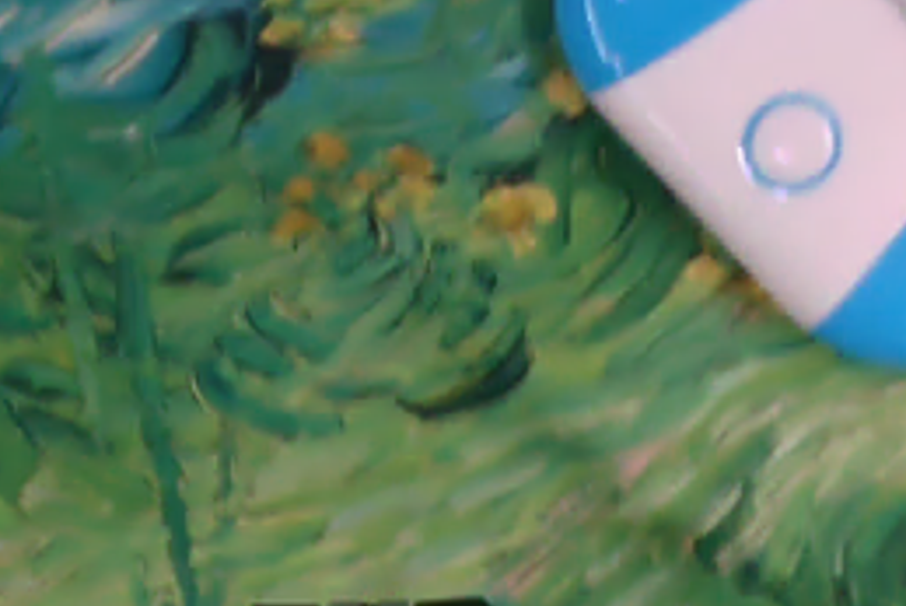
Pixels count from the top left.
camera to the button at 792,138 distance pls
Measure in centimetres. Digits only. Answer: 43.3
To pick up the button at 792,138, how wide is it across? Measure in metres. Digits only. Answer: 0.026
